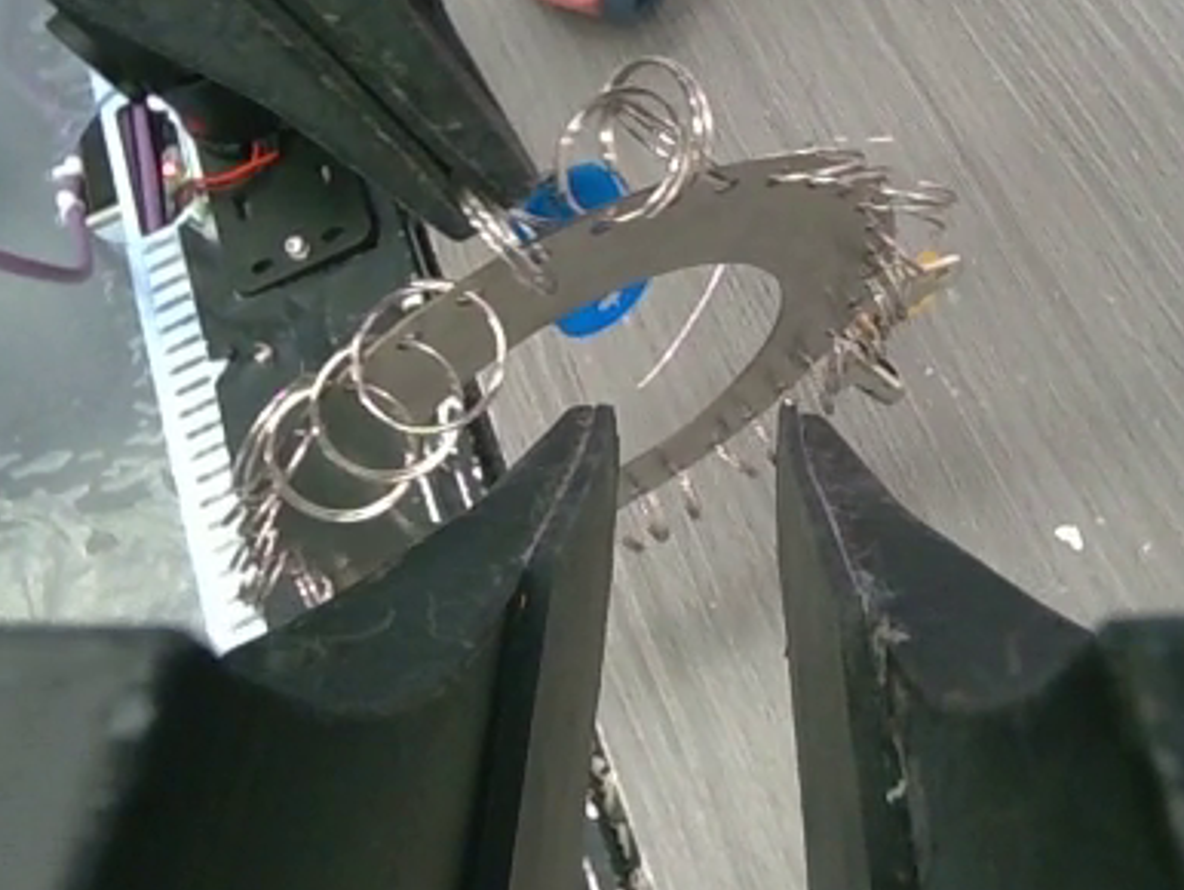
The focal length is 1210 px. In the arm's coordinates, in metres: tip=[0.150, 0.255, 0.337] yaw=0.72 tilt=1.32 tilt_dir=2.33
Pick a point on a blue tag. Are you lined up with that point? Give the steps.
Blue tag: at (593, 185)
Going straight down, the gripper lands at: (828, 719)
Error right in the picture ≈ -0.019 m
Error up in the picture ≈ 0.048 m
Picture right, in the arm's axes = (cos(yaw), sin(yaw)) = (cos(0.72), sin(0.72)) = (0.752, 0.659)
Picture up, in the arm's axes = (-sin(yaw), cos(yaw)) = (-0.659, 0.752)
Move = error right × picture right + error up × picture up = -0.019 × (0.752, 0.659) + 0.048 × (-0.659, 0.752) = (-0.046, 0.024) m
Goal = tip + move = (0.150, 0.255) + (-0.046, 0.024) = (0.104, 0.279) m
Length of the move = √((-0.046)² + 0.024²) = 0.052 m
Lined up (within 0.02 m)? 0.052 ≥ 0.02, so no
